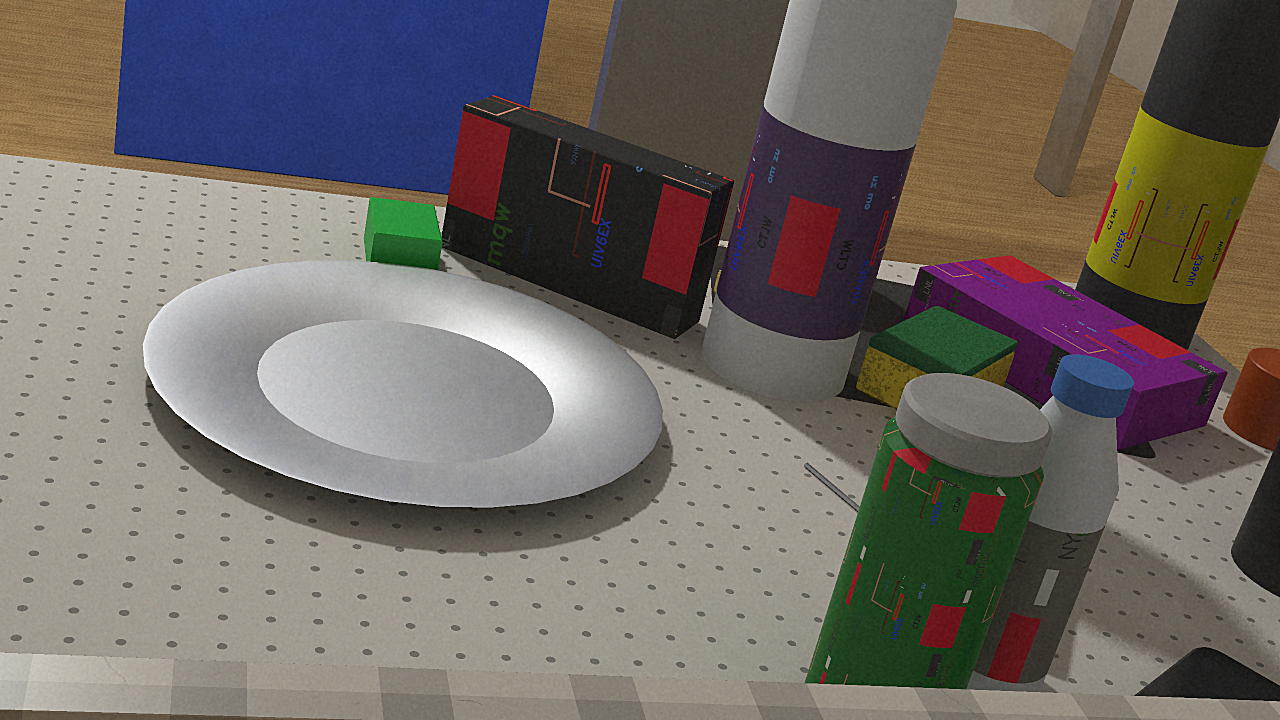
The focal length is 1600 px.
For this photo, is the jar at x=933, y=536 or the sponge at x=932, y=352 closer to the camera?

the jar

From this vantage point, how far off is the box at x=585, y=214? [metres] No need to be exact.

0.96 m

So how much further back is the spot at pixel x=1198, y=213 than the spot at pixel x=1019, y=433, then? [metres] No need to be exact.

0.48 m

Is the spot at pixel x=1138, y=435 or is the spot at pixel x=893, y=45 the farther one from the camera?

the spot at pixel x=1138, y=435

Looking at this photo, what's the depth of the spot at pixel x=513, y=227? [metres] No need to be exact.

0.99 m

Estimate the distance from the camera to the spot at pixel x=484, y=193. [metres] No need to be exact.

0.99 m

